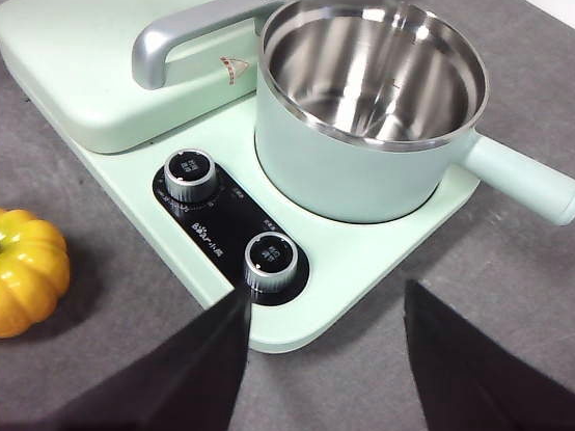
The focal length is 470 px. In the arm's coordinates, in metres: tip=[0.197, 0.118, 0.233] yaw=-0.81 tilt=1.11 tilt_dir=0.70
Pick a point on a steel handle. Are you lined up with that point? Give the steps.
Steel handle: pixel (179, 36)
Going straight down, the gripper lands: below the image
Gap right in the image ≈ -0.094 m
Gap up in the image ≈ 0.226 m
Image right, in the arm's axes = (cos(yaw), sin(yaw)) = (cos(-0.81), sin(-0.81)) = (0.689, -0.724)
Image up, in the arm's axes = (-sin(yaw), cos(yaw)) = (0.724, 0.689)
Move = gap right × image right + gap up × image up = -0.094 × (0.689, -0.724) + 0.226 × (0.724, 0.689) = (0.099, 0.224) m
Target = tip + move = (0.197, 0.118) + (0.099, 0.224) = (0.296, 0.342) m
Distance to move = √(0.099² + 0.224²) = 0.245 m
Lined up (within 0.02 m)? 0.245 ≥ 0.02, so no
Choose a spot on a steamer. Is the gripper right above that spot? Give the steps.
Steamer: pixel (360, 161)
Going straight down, the gripper lands: below the image
Gap right in the image ≈ 0.030 m
Gap up in the image ≈ 0.137 m
Image right, in the arm's axes = (cos(yaw), sin(yaw)) = (cos(-0.81), sin(-0.81)) = (0.689, -0.724)
Image up, in the arm's axes = (-sin(yaw), cos(yaw)) = (0.724, 0.689)
Move = gap right × image right + gap up × image up = 0.030 × (0.689, -0.724) + 0.137 × (0.724, 0.689) = (0.120, 0.073) m
Target = tip + move = (0.197, 0.118) + (0.120, 0.073) = (0.317, 0.191) m
Distance to move = √(0.120² + 0.073²) = 0.140 m
Lined up (within 0.02 m)? 0.140 ≥ 0.02, so no
